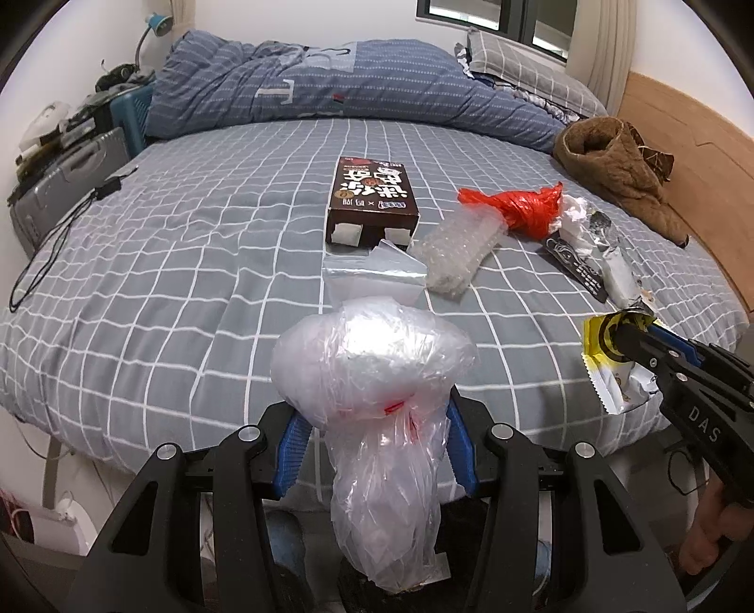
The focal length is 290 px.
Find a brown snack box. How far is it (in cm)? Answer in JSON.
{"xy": [372, 199], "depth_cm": 28.7}
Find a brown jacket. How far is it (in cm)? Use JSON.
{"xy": [598, 150], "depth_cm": 55.8}
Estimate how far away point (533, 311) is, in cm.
25.4
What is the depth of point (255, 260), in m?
0.272
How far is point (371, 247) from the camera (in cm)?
30.1
